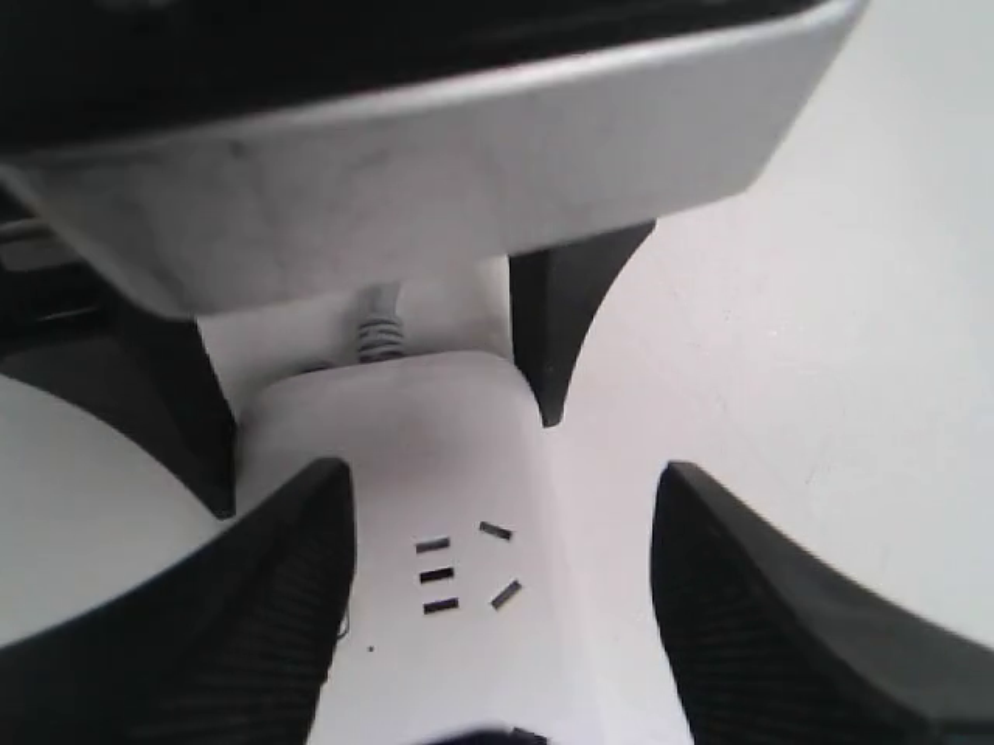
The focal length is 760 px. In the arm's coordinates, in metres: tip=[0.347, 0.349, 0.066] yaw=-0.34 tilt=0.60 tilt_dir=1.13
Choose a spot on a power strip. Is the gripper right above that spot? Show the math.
Power strip: at (452, 467)
Going straight down, the gripper lands at: (480, 548)
Error right in the picture ≈ -0.007 m
Error up in the picture ≈ 0.017 m
Picture right, in the arm's axes = (cos(yaw), sin(yaw)) = (cos(-0.34), sin(-0.34)) = (0.943, -0.333)
Picture up, in the arm's axes = (-sin(yaw), cos(yaw)) = (0.333, 0.943)
Move = error right × picture right + error up × picture up = -0.007 × (0.943, -0.333) + 0.017 × (0.333, 0.943) = (-0.001, 0.018) m
New position = tip + move = (0.347, 0.349) + (-0.001, 0.018) = (0.346, 0.367) m
Length of the move = √((-0.001)² + 0.018²) = 0.018 m
Lined up (within 0.02 m)? 0.018 < 0.02, so yes
